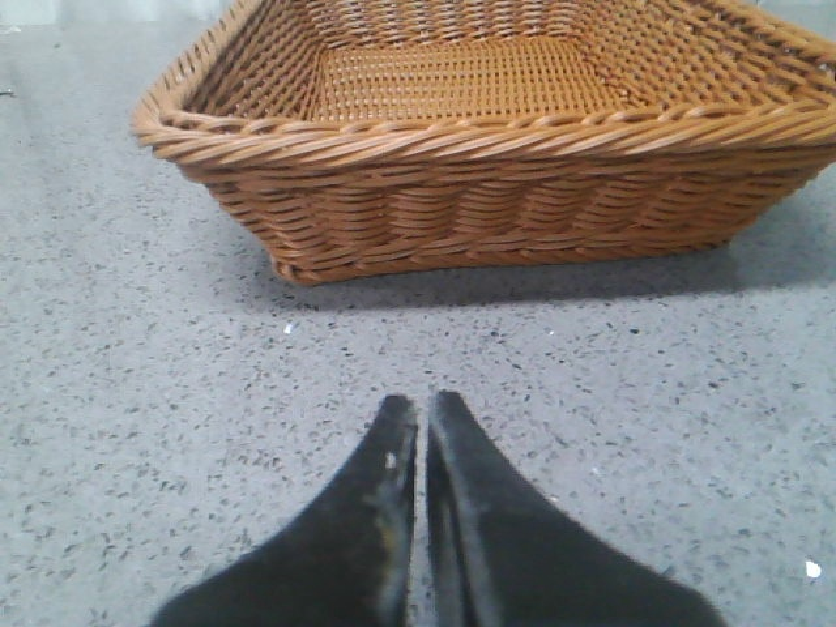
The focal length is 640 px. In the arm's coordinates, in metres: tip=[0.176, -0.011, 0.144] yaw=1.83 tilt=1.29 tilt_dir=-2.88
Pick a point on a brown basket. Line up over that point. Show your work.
Brown basket: at (379, 136)
Spot straight below the gripper: (414, 590)
Offset right in the image ~ -0.010 m
Offset up in the image ~ 0.092 m
Image right, in the arm's axes = (cos(yaw), sin(yaw)) = (cos(1.83), sin(1.83)) = (-0.256, 0.967)
Image up, in the arm's axes = (-sin(yaw), cos(yaw)) = (-0.967, -0.256)
Move = offset right * image right + offset up * image up = -0.010 * (-0.256, 0.967) + 0.092 * (-0.967, -0.256) = (-0.086, -0.033) m
Target = tip + move = (0.176, -0.011) + (-0.086, -0.033) = (0.090, -0.044) m
Length of the move = sqrt((-0.086)**2 + (-0.033)**2) = 0.092 m
Lined up before the move (within 0.02 m)? 0.092 >= 0.02, so no
